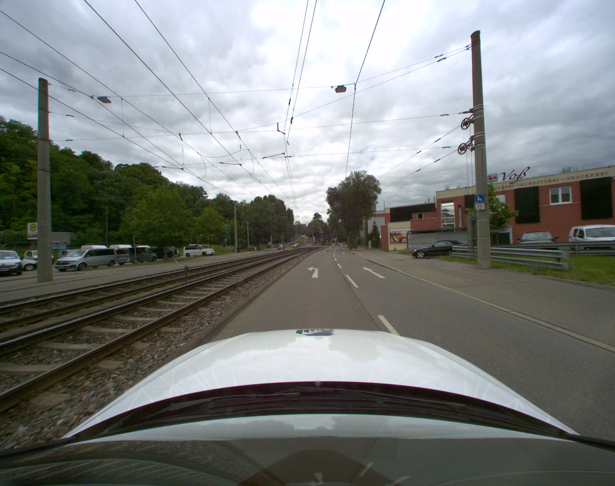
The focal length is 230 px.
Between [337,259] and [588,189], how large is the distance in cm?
2274

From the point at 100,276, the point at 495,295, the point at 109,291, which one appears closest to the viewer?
the point at 495,295

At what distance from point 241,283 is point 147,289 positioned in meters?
3.31

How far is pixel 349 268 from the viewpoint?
13632mm

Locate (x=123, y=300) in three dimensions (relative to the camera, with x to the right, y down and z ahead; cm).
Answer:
(-515, 158, 629)

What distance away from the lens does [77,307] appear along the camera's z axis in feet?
19.3

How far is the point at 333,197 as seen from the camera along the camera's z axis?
156ft

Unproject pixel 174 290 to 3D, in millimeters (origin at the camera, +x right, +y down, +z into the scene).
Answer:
(-4286, 1516, 7177)

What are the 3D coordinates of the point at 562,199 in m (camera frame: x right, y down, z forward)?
(26.22, -4.29, 24.04)

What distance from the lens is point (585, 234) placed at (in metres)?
14.0

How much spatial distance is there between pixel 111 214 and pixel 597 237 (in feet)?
308

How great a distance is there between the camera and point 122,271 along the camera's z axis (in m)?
17.9

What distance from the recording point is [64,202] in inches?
2453

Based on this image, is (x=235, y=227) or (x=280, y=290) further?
(x=235, y=227)

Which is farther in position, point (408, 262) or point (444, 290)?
point (408, 262)

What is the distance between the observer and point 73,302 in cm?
663

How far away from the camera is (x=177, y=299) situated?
21.8ft

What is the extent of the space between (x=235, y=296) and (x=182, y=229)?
1074 inches

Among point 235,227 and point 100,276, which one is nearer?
point 100,276

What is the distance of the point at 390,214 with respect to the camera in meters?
39.2

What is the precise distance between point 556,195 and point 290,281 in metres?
31.4

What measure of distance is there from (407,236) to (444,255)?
953 cm

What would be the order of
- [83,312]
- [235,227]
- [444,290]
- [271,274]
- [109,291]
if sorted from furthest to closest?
1. [235,227]
2. [271,274]
3. [109,291]
4. [444,290]
5. [83,312]
